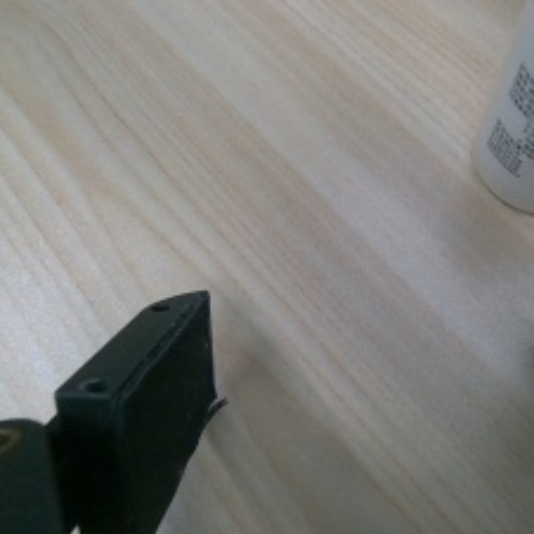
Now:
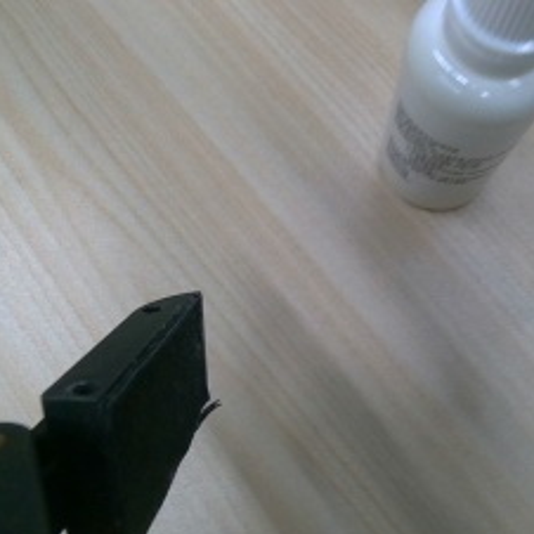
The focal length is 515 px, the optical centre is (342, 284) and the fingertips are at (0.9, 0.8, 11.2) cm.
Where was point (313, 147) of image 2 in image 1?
[393, 152]
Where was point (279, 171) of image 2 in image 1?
[356, 179]
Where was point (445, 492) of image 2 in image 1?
out of view
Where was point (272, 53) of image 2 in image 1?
[339, 54]
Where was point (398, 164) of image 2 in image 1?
[506, 155]
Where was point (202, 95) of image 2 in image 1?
[263, 102]
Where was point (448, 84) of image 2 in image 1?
out of view
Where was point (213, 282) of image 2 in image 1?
[276, 299]
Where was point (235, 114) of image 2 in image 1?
[301, 120]
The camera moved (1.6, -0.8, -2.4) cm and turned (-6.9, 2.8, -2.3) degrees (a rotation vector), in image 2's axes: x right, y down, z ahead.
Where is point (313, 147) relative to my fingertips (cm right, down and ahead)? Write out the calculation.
Same point in image 1: (393, 152)
Lens distortion: small
Corrected for the turn = (393, 152) rotated by (6.9, -2.8, 2.3) degrees = (376, 86)
Shift in x = 376 - 313 = 63 px
Pixels from centre = 376 - 342 = 34 px
Depth = (focal length × move right - pixels from centre × move ahead) / shift = (515 × 1.6 - 34 × (-2.4)) / 63 = (824 - (-81.6)) / 63 = 905.6 / 63 = 14.4 cm
Right of the camera = (x - centre x) × depth / focal length = (313 - 342) × 14.4 / 515 = -0.8 cm
Down from the camera = (y - centre y) × depth / focal length = (147 - 284) × 14.4 / 515 = -3.8 cm
Offset = (right, down, depth) - fingertips = (-0.8, -3.8, 14.4) - (0.9, 0.8, 11.2) = (-1.7, -4.6, 3.2) cm
Between the fingers? no
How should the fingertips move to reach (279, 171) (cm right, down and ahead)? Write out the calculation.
Same point in image 1: (356, 179)
Lens distortion: small
Corrected for the turn = (356, 179) rotated by (6.9, -2.8, 2.3) degrees = (336, 113)
Shift in y = 113 - 171 = -58 px
Pixels from centre = 113 - 284 = -171 px
Depth = (focal length × move down - pixels from centre × move ahead) / shift = (515 × (-0.8) - (-171) × (-2.4)) / (-58) = (-412 - 410.4) / (-58) = -822.4 / (-58) = 14.2 cm
Right of the camera = (x - centre x) × depth / focal length = (279 - 342) × 14.2 / 515 = -1.7 cm
Down from the camera = (y - centre y) × depth / focal length = (171 - 284) × 14.2 / 515 = -3.1 cm
Offset = (right, down, depth) - fingertips = (-1.7, -3.1, 14.2) - (0.9, 0.8, 11.2) = (-2.6, -3.9, 3.0) cm
Between the fingers? no
